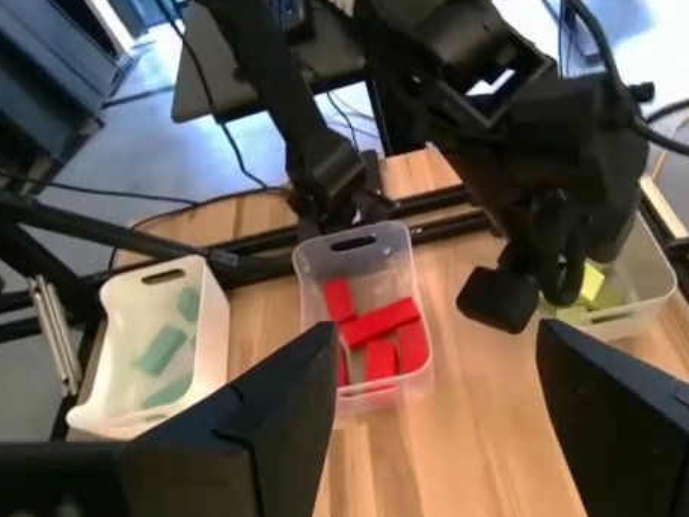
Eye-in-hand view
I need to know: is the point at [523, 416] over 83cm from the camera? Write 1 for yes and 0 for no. 0
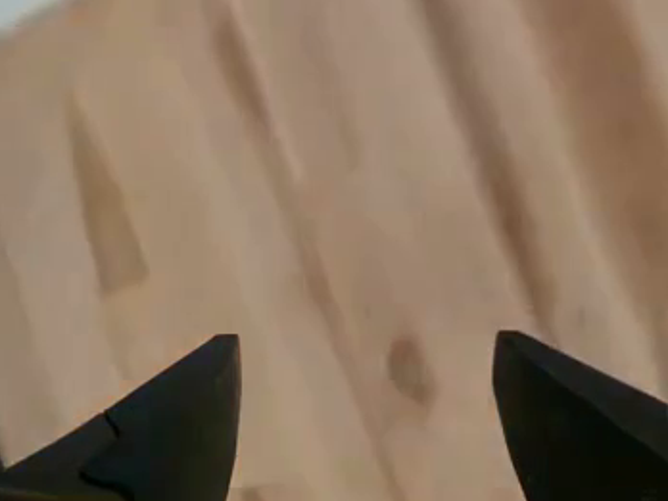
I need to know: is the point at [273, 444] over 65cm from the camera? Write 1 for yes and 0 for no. 0
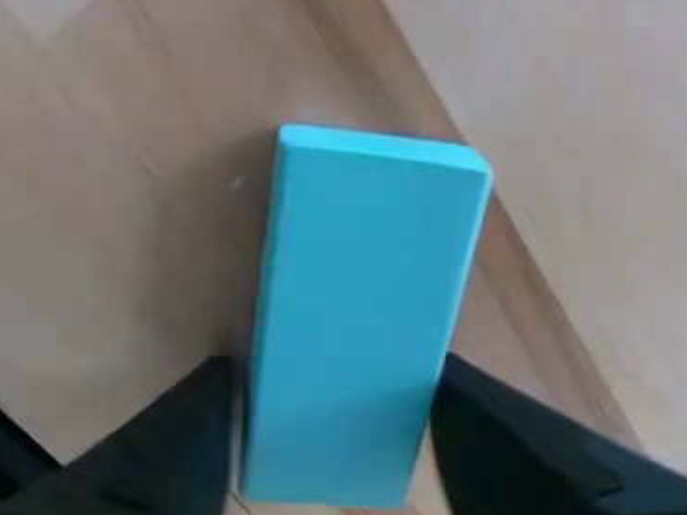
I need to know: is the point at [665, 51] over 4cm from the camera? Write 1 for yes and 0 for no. 1
